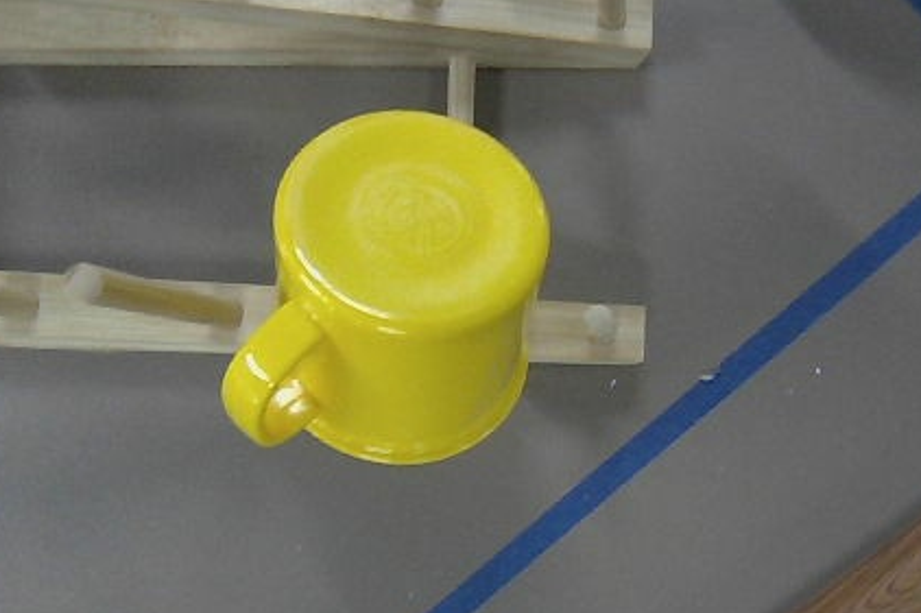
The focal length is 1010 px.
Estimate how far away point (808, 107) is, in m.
0.334
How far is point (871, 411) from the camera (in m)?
0.332
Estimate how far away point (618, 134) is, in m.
0.340
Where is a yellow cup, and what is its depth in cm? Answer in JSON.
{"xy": [389, 354], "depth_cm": 23.9}
